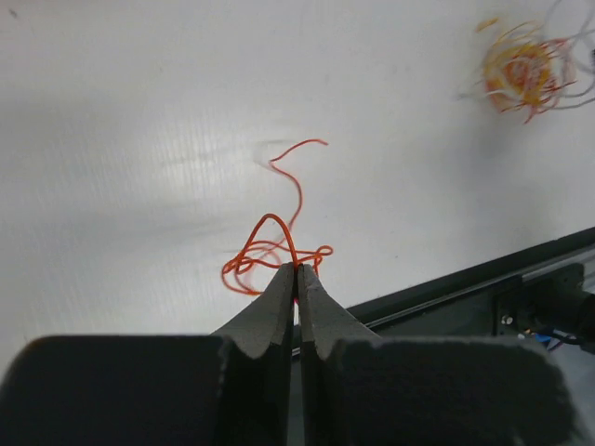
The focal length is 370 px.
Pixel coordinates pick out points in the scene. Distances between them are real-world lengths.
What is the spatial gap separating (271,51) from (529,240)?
0.428 m

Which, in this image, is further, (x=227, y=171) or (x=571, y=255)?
(x=571, y=255)

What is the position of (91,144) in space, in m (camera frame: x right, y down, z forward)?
(-0.146, -0.059, 0.254)

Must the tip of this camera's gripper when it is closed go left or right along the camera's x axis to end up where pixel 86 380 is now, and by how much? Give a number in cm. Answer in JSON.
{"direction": "left", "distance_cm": 1.7}

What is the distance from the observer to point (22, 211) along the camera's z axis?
0.244 metres

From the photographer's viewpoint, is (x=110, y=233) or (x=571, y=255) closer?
(x=110, y=233)

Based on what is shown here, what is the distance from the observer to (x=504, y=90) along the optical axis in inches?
16.58

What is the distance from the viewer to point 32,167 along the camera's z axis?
0.242 metres

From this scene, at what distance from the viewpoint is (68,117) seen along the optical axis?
0.245m

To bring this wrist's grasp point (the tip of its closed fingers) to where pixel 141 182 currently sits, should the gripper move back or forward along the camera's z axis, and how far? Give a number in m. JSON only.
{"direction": "forward", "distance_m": 0.124}

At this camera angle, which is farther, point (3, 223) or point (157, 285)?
point (157, 285)

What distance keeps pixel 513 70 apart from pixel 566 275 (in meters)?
0.320

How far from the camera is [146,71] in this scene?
0.260m

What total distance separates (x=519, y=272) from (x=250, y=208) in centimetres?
40.2

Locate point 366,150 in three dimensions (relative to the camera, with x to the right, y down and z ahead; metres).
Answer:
(0.065, -0.077, 0.355)

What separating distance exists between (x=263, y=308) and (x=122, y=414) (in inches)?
2.62

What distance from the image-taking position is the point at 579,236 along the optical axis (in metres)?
0.558

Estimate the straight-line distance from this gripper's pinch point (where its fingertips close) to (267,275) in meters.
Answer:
0.189

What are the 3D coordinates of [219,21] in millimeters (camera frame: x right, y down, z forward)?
(-61, -157, 275)

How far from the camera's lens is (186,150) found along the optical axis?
0.926 feet

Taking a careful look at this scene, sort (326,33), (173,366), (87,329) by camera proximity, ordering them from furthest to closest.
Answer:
(326,33) > (87,329) > (173,366)

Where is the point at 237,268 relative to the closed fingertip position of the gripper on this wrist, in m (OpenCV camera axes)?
(-0.053, 0.017, 0.171)

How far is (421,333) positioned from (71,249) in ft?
1.223

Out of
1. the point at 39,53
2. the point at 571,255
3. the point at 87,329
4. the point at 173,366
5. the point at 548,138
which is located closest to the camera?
the point at 173,366

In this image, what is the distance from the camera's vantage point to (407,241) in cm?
40.1

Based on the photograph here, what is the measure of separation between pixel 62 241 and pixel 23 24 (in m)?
0.140

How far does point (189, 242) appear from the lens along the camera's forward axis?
0.975 feet
